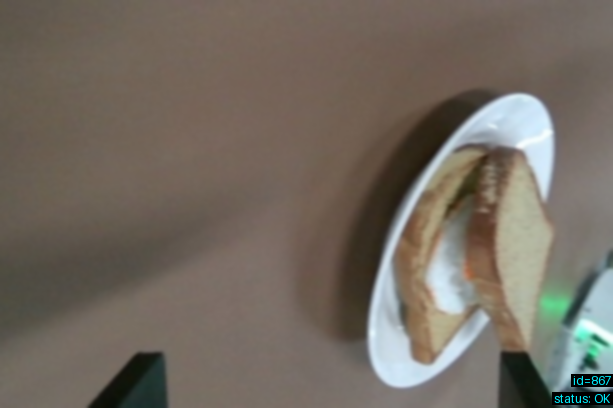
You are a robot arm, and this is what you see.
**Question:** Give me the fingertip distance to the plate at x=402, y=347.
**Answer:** About 253 millimetres straight-line.

